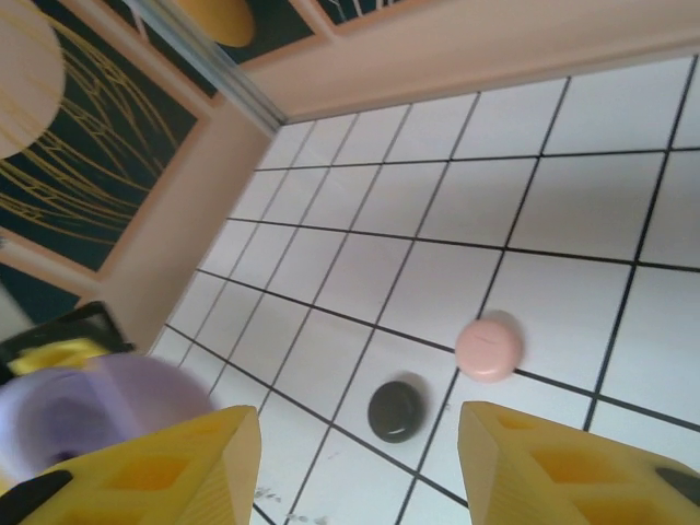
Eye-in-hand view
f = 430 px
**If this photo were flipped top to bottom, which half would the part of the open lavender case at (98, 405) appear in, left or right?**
left

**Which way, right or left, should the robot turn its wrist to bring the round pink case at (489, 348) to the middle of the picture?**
right

